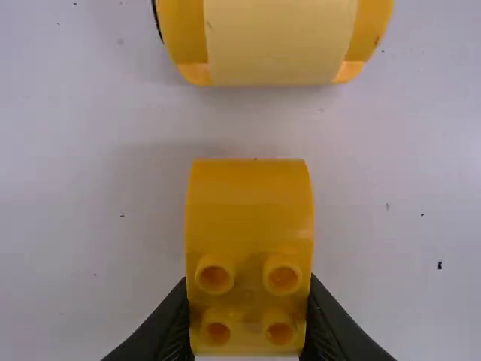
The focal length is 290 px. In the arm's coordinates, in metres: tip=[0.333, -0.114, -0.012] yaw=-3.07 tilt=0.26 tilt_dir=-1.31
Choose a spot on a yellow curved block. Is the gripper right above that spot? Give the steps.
Yellow curved block: at (249, 208)
Spot straight below the gripper: (248, 289)
Offset right in the image ≈ 0.001 m
Offset up in the image ≈ 0.031 m
Image right, in the arm's axes = (cos(yaw), sin(yaw)) = (cos(-3.07), sin(-3.07)) = (-0.997, -0.072)
Image up, in the arm's axes = (-sin(yaw), cos(yaw)) = (0.072, -0.997)
Move = offset right × image right + offset up × image up = 0.001 × (-0.997, -0.072) + 0.031 × (0.072, -0.997) = (0.001, -0.031) m
Target = tip + move = (0.333, -0.114) + (0.001, -0.031) = (0.334, -0.145) m
Distance to move = √(0.001² + (-0.031)²) = 0.031 m
Lined up (within 0.02 m)? 0.031 ≥ 0.02, so no
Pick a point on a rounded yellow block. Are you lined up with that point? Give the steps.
Rounded yellow block: at (221, 41)
Spot straight below the gripper: (248, 289)
Offset right in the image ≈ -0.005 m
Offset up in the image ≈ 0.072 m
Image right, in the arm's axes = (cos(yaw), sin(yaw)) = (cos(-3.07), sin(-3.07)) = (-0.997, -0.072)
Image up, in the arm's axes = (-sin(yaw), cos(yaw)) = (0.072, -0.997)
Move = offset right × image right + offset up × image up = -0.005 × (-0.997, -0.072) + 0.072 × (0.072, -0.997) = (0.010, -0.071) m
Target = tip + move = (0.333, -0.114) + (0.010, -0.071) = (0.343, -0.185) m
Distance to move = √(0.010² + (-0.071)²) = 0.072 m
Lined up (within 0.02 m)? 0.072 ≥ 0.02, so no
